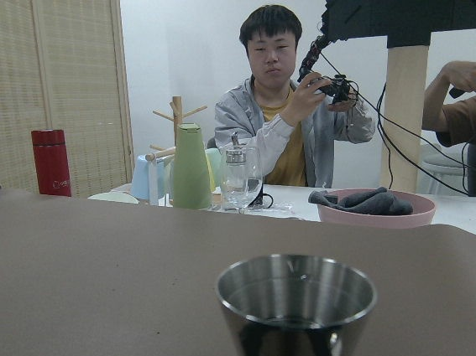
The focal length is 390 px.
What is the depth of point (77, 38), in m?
1.67
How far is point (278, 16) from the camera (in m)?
1.14
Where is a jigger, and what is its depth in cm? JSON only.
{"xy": [295, 310], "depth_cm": 13.8}
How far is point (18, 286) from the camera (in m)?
0.38
